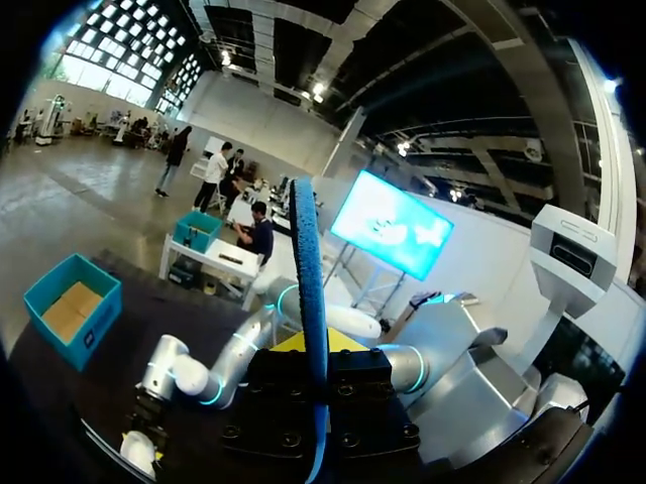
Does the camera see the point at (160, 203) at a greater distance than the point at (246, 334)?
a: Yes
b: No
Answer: a
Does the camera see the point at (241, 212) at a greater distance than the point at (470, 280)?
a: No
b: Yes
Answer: b
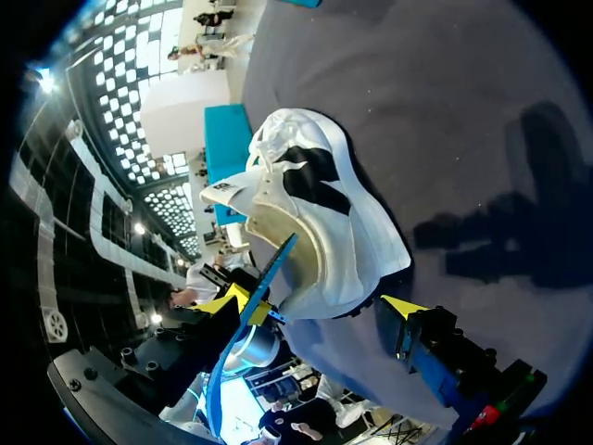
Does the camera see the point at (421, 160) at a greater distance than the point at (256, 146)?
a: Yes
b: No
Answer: b
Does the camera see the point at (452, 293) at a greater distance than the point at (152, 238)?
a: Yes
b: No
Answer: b
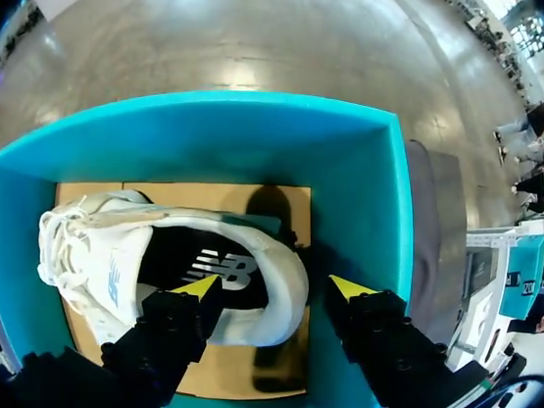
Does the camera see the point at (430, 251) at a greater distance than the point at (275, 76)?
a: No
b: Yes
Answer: a
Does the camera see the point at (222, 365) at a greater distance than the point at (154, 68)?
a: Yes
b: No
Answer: b
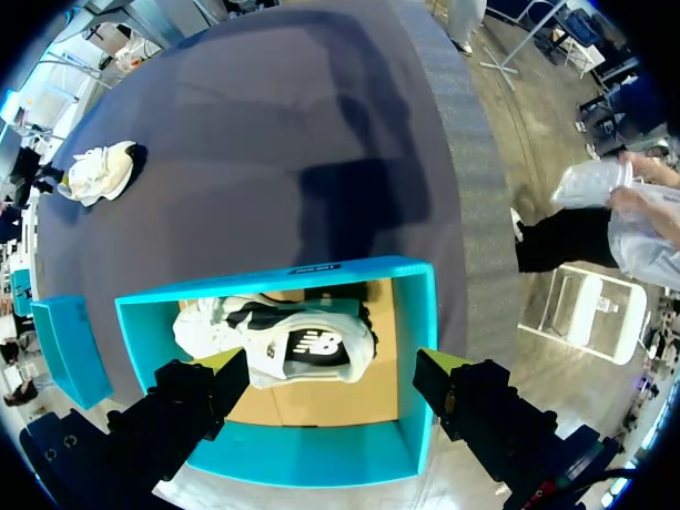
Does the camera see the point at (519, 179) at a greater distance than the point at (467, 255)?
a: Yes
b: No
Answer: a
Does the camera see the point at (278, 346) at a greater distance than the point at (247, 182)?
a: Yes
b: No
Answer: b
